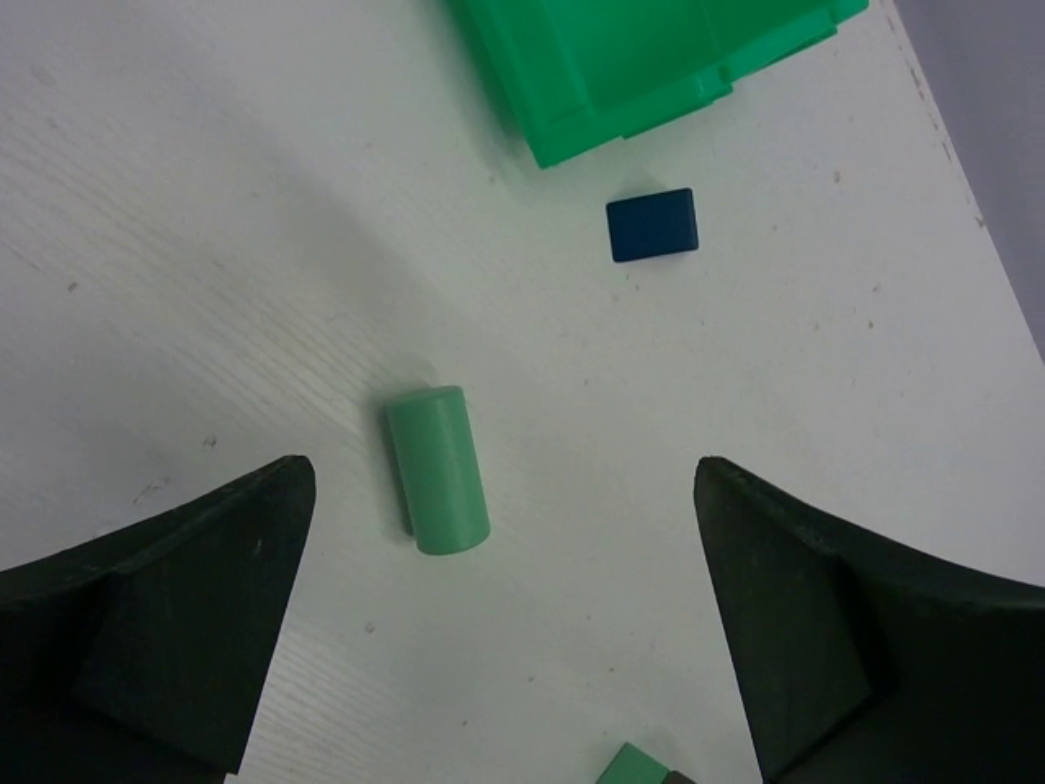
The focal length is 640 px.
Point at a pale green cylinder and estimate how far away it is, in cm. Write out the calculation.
Pixel: (438, 469)
Opposite edges: (420, 390), (454, 553)
Size in pixels = √((454 - 420)² + (553 - 390)²) = 167 px
Actual size ≈ 6.1 cm
Depth = focal length · actual size / size in pixels = 640 · 6.1 / 167 = 23.4 cm
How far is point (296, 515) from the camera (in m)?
0.141
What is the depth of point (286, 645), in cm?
22.3
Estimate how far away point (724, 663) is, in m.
0.363
